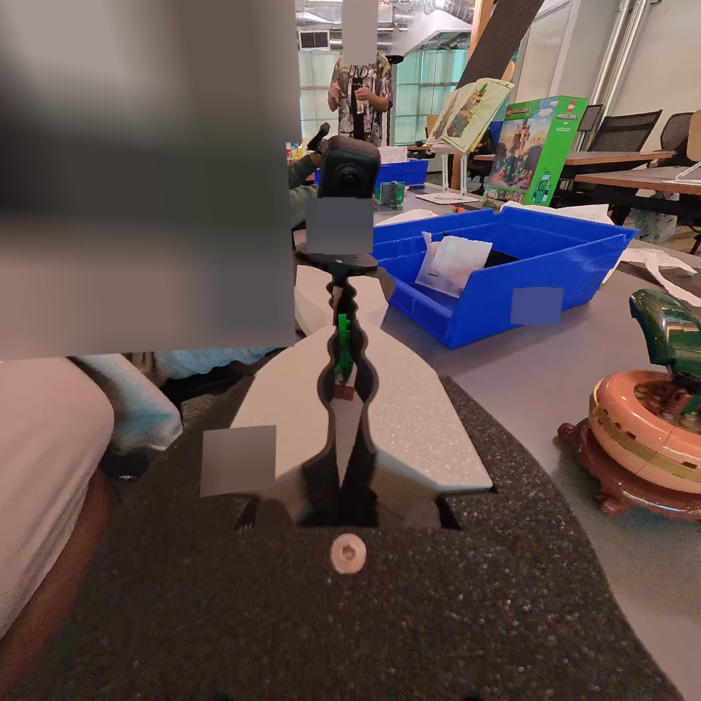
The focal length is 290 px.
Which is nearer to us in this shot, pixel <416, 214> or pixel <604, 125>?
A) pixel <416, 214>
B) pixel <604, 125>
A
Tell me the distance from the viewpoint to pixel <387, 172>.
A) 2.88 m
B) 1.42 m
B
What's the depth of pixel <627, 91> in this frame?
A) 1.92 m
B) 0.91 m
C) 4.07 m
D) 0.43 m
C
At what distance from the camera does pixel <459, 286> appear?
A) 0.45 m
B) 1.18 m
C) 0.73 m
D) 0.28 m
A
